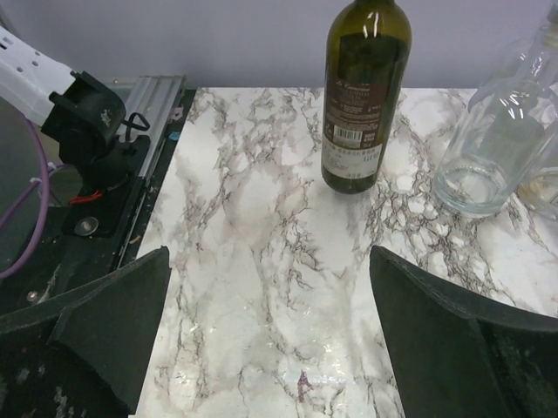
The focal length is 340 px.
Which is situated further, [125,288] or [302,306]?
[302,306]

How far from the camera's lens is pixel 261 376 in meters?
0.33

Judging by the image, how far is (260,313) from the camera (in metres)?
0.37

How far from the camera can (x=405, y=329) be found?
0.10 metres

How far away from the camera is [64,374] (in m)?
0.08

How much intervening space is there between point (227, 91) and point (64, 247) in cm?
39.5

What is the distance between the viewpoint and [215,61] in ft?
2.15

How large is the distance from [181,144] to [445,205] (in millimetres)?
410

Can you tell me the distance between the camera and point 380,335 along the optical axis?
0.35 meters

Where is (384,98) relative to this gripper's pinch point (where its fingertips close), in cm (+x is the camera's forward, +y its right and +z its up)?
(16.4, 10.1, 12.3)

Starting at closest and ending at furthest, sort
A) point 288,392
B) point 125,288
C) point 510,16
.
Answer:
point 125,288, point 288,392, point 510,16

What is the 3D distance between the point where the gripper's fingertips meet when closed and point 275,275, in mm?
259

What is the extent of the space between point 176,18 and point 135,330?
630mm

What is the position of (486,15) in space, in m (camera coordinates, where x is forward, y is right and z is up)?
(0.576, 0.349, 0.336)

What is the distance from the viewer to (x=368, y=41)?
280mm

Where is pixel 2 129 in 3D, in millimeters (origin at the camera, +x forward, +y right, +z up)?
(550, -455, 134)

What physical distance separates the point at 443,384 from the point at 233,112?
584 mm

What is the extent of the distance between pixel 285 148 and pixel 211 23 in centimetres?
27.4

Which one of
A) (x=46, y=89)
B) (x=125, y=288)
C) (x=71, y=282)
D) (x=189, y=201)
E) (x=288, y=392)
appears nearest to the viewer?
(x=125, y=288)

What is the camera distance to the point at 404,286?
10.5 centimetres

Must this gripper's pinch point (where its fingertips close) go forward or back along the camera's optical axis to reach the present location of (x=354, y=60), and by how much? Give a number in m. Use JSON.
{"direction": "forward", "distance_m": 0.140}

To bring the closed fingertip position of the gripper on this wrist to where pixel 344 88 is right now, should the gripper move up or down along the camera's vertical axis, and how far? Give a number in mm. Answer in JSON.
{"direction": "up", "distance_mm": 131}

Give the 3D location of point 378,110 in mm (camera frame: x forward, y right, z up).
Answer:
(322, 92, 96)

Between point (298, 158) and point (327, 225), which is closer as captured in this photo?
point (327, 225)

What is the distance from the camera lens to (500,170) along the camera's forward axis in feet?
1.28

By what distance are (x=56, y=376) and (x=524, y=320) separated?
0.10m

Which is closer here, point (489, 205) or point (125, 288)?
point (125, 288)
